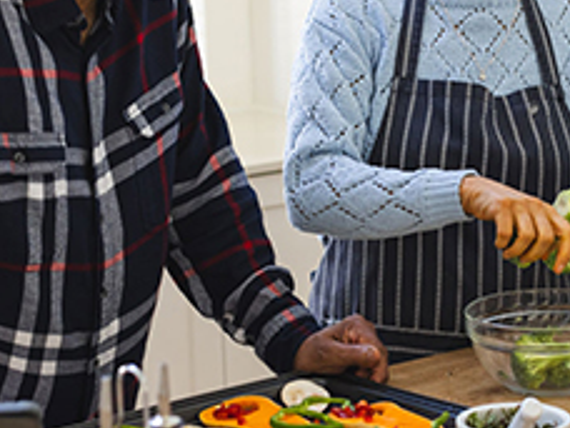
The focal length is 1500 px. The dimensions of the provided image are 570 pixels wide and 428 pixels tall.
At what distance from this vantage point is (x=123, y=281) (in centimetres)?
188

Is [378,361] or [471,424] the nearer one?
[471,424]

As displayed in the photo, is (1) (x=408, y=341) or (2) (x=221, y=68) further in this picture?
(2) (x=221, y=68)

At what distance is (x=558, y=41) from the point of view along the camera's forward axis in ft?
7.44

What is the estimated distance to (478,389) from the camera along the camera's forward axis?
1.91 meters

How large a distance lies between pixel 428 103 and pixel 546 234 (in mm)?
392

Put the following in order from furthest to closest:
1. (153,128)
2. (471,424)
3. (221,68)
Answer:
(221,68), (153,128), (471,424)

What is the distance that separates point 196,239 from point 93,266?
24cm

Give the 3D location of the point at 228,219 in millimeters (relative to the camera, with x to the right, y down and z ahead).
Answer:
(-76, 7, 2035)

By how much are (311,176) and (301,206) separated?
5 centimetres

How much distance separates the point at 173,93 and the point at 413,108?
1.41 feet

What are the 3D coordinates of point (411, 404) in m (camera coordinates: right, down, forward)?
(0.15, 0.23, 1.79)

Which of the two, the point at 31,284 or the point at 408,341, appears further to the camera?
the point at 408,341

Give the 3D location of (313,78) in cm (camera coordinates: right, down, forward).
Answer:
(4, -20, 216)

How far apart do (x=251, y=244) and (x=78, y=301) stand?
30cm

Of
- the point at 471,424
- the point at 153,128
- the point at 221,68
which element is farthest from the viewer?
the point at 221,68

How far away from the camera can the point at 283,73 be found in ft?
12.7

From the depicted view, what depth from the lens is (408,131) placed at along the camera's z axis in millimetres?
2191

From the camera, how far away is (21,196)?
176 cm

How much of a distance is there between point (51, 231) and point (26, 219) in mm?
36

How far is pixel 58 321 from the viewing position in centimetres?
183

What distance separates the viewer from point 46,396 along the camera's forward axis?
185cm

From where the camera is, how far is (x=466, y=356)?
2059mm
